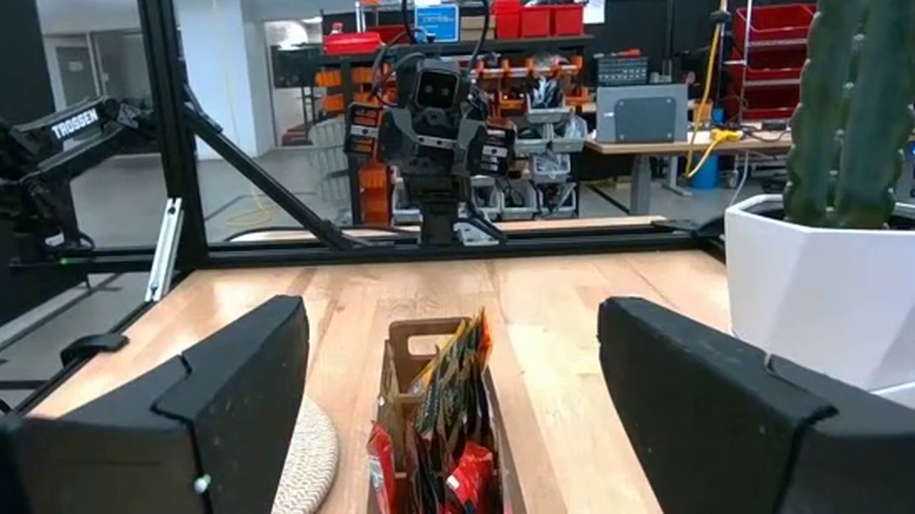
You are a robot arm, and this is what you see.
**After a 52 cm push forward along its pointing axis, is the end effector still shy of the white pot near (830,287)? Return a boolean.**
False

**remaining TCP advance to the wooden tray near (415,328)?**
Around 24.7 cm

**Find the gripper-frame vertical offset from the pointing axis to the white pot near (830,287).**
Down by 11.8 cm

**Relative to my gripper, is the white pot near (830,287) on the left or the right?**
Right

